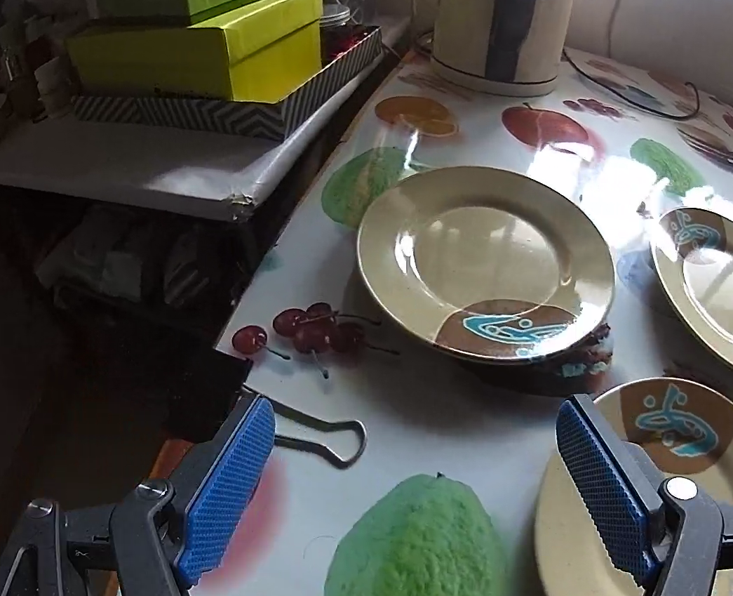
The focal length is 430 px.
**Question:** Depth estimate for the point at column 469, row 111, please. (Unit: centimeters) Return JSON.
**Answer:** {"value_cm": 36.0}

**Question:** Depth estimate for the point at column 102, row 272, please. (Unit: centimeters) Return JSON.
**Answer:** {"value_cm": 57.3}

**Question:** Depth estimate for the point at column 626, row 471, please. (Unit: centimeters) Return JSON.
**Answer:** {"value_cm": 7.2}

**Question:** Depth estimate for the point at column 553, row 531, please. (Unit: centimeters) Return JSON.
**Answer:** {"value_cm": 14.4}

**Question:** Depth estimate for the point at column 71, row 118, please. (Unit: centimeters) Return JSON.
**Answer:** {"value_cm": 42.3}

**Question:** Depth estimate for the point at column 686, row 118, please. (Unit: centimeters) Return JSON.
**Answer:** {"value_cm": 38.8}

